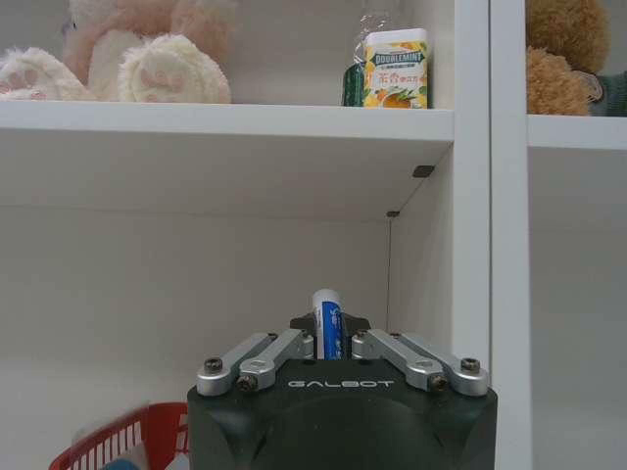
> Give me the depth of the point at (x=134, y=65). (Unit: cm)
25.5 cm
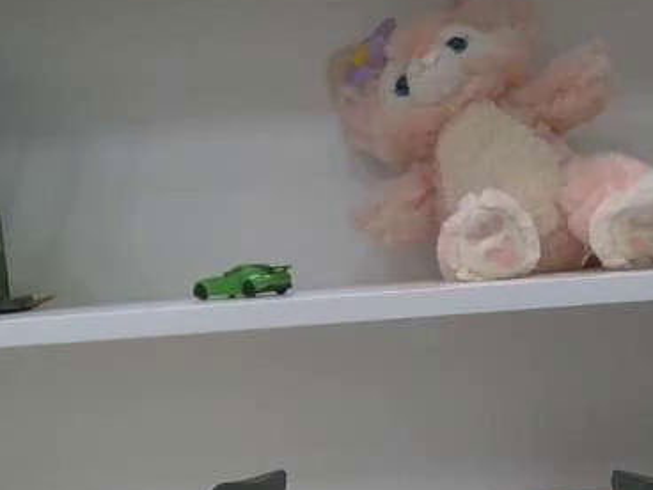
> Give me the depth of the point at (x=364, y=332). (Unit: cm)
69.0 cm
